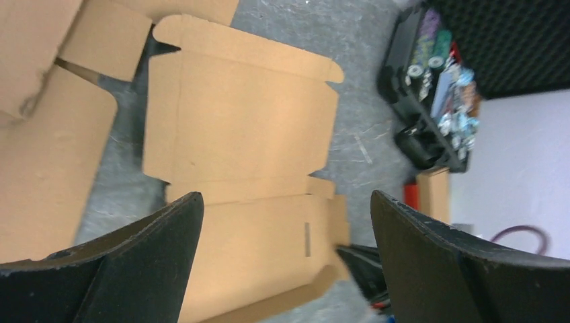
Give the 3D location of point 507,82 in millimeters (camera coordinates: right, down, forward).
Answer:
(487, -178, 642)

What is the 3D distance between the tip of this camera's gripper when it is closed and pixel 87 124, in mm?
175

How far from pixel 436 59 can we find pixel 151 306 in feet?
2.023

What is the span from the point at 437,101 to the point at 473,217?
33.4cm

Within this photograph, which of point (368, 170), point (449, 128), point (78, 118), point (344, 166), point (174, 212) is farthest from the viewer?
point (449, 128)

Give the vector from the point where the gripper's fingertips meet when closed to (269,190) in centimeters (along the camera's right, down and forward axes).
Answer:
(-2.3, 1.6, 21.0)

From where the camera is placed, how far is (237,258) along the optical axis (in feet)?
1.123

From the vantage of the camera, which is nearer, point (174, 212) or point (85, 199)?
point (174, 212)

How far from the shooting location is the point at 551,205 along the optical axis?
603 millimetres

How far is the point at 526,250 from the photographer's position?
24.46 inches

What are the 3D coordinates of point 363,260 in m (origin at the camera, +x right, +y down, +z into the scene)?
(0.099, 0.132, 0.390)

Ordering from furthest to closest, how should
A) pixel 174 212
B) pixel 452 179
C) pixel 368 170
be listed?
pixel 452 179 > pixel 368 170 > pixel 174 212

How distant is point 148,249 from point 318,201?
13.69 inches

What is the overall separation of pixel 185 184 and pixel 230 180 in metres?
0.050

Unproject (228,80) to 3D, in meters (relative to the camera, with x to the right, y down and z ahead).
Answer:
(-0.062, -0.083, 0.295)

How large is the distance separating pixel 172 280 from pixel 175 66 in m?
0.208

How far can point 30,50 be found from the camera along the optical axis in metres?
0.187

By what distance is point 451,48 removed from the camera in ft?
1.947

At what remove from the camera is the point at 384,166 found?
0.550 m

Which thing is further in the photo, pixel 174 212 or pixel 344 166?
pixel 344 166

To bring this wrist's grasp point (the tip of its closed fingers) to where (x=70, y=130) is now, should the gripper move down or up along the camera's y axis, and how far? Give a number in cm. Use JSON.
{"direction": "up", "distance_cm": 4.3}

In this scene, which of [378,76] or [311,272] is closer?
[311,272]

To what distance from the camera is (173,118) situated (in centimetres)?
26.7

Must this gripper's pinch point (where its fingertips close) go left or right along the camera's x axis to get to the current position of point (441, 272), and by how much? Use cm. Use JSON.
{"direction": "right", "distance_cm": 4.4}

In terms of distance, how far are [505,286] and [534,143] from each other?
2.550 feet

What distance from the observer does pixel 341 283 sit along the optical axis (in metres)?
0.472

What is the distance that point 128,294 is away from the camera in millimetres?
80
